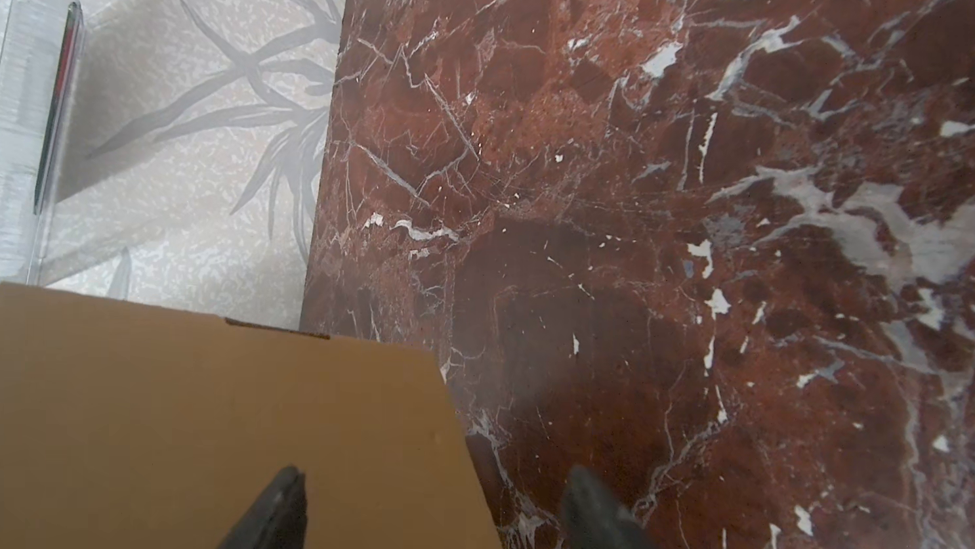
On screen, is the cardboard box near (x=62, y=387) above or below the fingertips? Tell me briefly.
The cardboard box near (x=62, y=387) appears above the fingertips in the picture.
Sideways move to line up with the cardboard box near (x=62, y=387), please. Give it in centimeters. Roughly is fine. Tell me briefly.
Approximately 10 cm to the left.
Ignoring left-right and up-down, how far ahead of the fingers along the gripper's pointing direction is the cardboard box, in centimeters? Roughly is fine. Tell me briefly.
Something like 2 cm.
